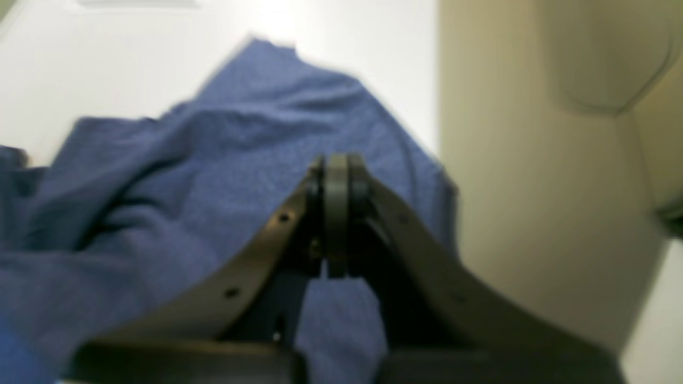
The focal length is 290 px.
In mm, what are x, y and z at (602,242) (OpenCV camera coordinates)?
(222, 43, 247)

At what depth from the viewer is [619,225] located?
252 millimetres

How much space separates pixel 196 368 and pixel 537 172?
1.037 ft

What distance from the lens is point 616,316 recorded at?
22.5cm

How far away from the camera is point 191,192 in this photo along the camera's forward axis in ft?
0.95

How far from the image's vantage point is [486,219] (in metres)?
0.26

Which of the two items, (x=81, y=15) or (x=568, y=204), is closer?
(x=568, y=204)

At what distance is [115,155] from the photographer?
1.003ft

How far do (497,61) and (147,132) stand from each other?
399mm

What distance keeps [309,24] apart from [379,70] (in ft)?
0.38

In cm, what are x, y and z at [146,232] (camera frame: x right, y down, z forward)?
(-18.6, 3.8, 27.7)

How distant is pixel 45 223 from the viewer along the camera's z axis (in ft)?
0.92

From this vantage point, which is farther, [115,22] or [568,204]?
[115,22]

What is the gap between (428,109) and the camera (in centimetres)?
31.0

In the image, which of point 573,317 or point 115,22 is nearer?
point 573,317

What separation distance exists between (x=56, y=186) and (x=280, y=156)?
22.8 cm

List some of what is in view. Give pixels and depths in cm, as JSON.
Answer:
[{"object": "shirt", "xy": [213, 159], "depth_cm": 30.0}]

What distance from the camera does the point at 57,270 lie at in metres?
0.27
